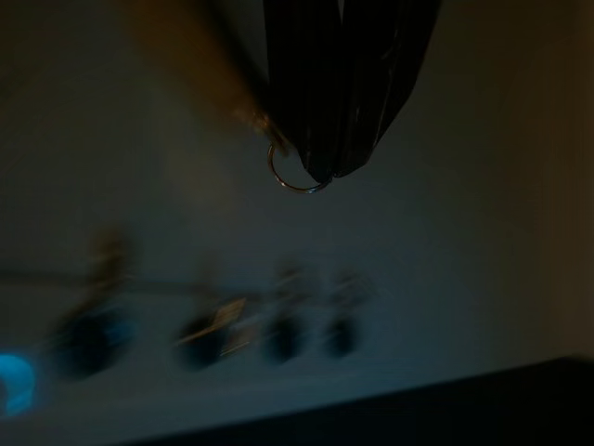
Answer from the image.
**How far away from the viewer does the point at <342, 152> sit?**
The camera is 9.0 centimeters from the point at <342, 152>.

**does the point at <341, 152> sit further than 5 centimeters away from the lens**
yes

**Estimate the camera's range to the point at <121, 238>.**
12.1 centimeters or so.

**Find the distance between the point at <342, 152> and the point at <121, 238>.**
About 7.9 centimeters apart.

